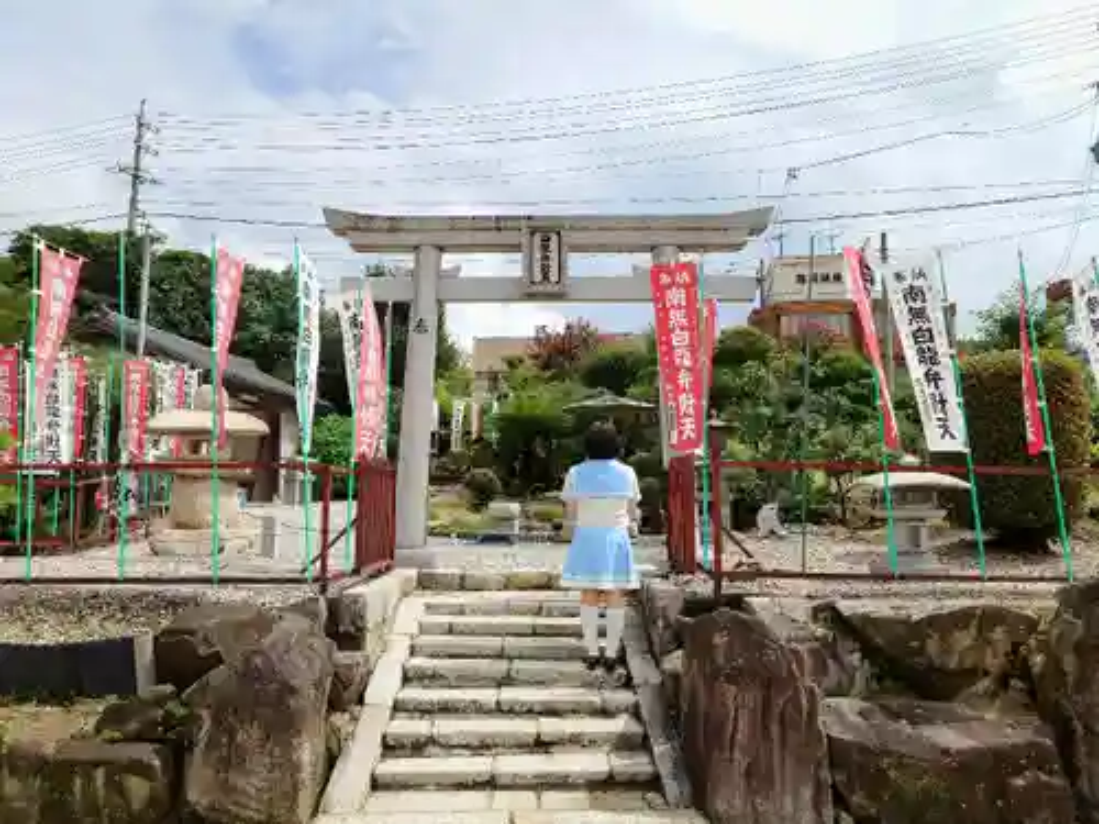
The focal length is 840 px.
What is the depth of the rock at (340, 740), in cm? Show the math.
Endpoints: (334, 711), (332, 762)
Actual size ~ 33.8 cm
Size in pixels = sqrt((334 - 332)**2 + (762 - 711)**2) = 51 px
Depth = focal length * actual size / size in pixels = 840 * 33.8 / 51 = 556.7 cm
